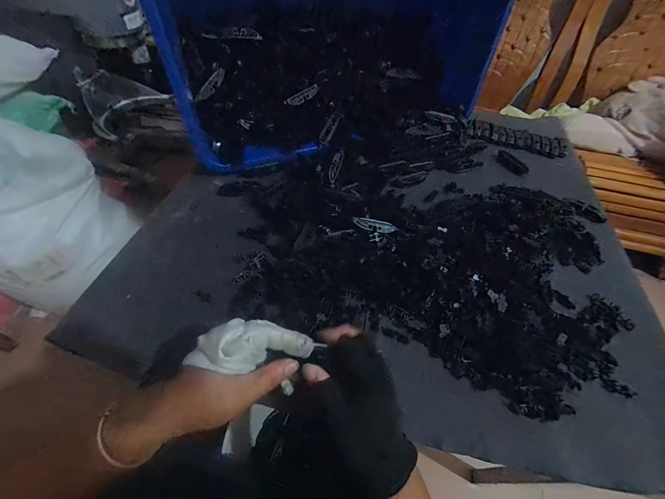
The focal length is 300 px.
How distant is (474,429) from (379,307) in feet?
0.561

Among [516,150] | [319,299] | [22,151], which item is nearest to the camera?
[319,299]

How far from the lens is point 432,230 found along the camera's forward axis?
485 millimetres

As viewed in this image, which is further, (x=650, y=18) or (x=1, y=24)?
(x=650, y=18)

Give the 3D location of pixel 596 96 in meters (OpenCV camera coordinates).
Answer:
(1.106, -0.639, 1.244)

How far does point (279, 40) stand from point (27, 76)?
2.574ft

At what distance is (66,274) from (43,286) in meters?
0.053

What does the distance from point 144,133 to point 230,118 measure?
1087 millimetres

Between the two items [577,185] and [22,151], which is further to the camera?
[22,151]

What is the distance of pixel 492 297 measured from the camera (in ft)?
1.276

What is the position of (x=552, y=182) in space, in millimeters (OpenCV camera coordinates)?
(439, -134, 593)

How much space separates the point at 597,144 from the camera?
1.140 m

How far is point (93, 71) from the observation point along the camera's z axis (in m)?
1.082

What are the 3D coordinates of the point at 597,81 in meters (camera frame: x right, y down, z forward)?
(1.091, -0.693, 1.223)

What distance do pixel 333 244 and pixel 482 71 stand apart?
502 mm

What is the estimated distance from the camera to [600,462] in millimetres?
326

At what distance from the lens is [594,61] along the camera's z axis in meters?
1.196

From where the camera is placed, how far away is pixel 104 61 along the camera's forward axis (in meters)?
1.099

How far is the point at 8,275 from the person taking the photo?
2.285ft

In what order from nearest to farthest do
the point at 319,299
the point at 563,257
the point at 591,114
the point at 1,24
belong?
the point at 319,299 → the point at 563,257 → the point at 1,24 → the point at 591,114

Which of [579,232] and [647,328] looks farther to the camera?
[579,232]

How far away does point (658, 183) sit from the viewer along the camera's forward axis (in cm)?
101.6

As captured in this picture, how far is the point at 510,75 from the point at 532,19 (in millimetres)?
195
